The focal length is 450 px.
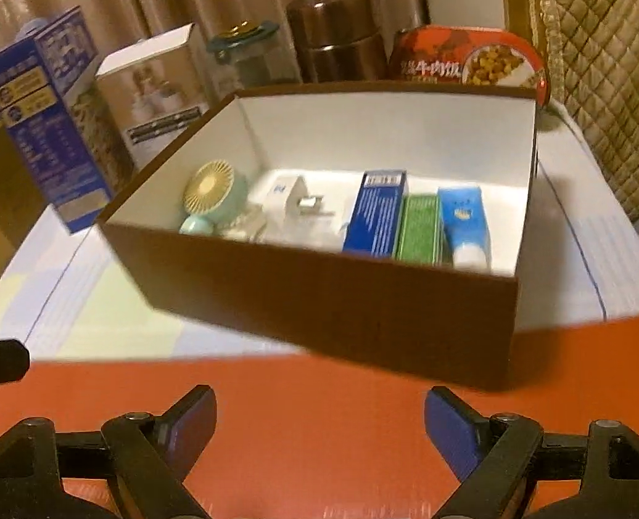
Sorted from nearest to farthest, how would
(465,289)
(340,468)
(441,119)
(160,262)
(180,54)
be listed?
1. (465,289)
2. (340,468)
3. (160,262)
4. (441,119)
5. (180,54)

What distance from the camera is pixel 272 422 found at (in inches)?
12.90

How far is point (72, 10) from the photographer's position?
0.548 m

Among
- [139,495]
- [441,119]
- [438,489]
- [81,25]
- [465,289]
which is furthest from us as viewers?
[81,25]

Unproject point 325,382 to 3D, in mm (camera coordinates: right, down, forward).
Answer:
(4, 94, 344)

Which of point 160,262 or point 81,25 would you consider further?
point 81,25

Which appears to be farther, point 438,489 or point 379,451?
point 379,451

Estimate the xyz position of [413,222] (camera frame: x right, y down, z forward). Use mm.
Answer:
(75, -30, 362)

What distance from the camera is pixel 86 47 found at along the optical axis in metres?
0.572

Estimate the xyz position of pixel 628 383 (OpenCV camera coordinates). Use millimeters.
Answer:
(227, 87, 275)

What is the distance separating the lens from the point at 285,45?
1.845 feet

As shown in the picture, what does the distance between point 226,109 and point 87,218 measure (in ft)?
0.836

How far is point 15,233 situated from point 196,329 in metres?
1.025

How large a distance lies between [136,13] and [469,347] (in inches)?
58.84

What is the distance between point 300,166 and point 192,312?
24.1 cm

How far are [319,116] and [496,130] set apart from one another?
0.625 feet

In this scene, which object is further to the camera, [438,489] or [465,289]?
[438,489]

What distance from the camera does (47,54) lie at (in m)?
0.446

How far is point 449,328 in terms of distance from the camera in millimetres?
269

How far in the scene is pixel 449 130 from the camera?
43.7 cm

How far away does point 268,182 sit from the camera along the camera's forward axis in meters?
0.563

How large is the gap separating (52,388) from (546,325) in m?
0.458

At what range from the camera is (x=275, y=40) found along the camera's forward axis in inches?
21.46
